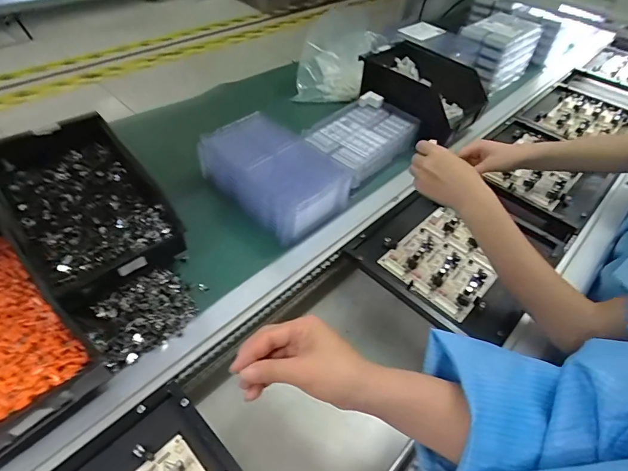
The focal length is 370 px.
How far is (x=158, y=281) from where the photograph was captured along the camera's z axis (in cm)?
45.6

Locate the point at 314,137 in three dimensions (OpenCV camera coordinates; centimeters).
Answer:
(0.0, -16.2, 61.8)

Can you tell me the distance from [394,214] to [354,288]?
0.442 feet

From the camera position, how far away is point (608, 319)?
0.40m

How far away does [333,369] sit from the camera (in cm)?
32.7

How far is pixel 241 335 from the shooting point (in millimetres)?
457

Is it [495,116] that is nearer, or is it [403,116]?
[403,116]

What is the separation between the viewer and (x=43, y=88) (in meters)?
1.83

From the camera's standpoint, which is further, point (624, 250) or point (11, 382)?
point (624, 250)

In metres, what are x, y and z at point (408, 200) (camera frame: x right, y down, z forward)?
(0.152, -0.056, 0.599)

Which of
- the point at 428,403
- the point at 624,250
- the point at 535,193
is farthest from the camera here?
the point at 535,193

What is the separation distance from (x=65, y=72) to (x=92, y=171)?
2018mm

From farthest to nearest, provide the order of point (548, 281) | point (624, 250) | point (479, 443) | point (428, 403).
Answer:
point (624, 250) → point (548, 281) → point (428, 403) → point (479, 443)

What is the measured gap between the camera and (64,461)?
357 millimetres

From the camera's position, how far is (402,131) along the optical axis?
0.66m

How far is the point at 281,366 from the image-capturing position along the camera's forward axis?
332 mm

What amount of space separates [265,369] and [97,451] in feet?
0.63

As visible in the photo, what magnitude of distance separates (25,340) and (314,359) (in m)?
0.28

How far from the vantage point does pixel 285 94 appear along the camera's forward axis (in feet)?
2.53

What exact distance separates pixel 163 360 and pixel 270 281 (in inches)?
6.45

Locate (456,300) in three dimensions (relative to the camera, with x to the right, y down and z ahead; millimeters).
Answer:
(186, 85, 486)

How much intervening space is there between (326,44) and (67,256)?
2.105ft

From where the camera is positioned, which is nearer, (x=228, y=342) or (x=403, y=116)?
(x=228, y=342)
